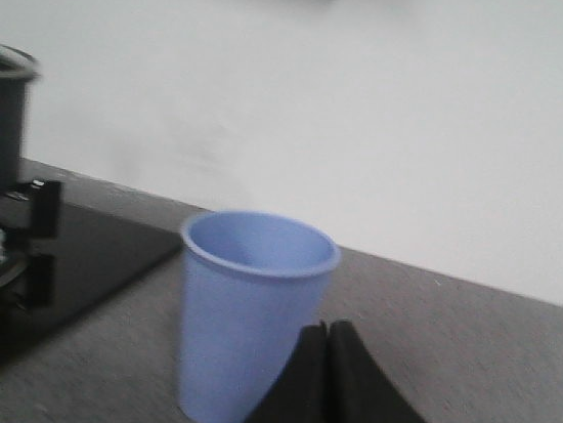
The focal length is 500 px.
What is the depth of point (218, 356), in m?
0.256
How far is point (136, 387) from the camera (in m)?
0.286
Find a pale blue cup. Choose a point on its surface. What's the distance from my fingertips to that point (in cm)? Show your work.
Where the fingertips would meet: pixel (337, 361), depth: about 11.7 cm
Pale blue cup: pixel (267, 296), depth: about 24.4 cm
Ahead = object depth - fingertip depth = 24.4 - 11.7 = 12.7 cm
Right of the fingertips: about -3.1 cm
Down from the fingertips: about 0.4 cm
Total distance = sqrt(ahead^2 + right^2 + down^2) = sqrt(12.7^2 + (-3.1)^2 + 0.4^2) = 13.1 cm
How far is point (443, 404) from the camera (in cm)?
34.5
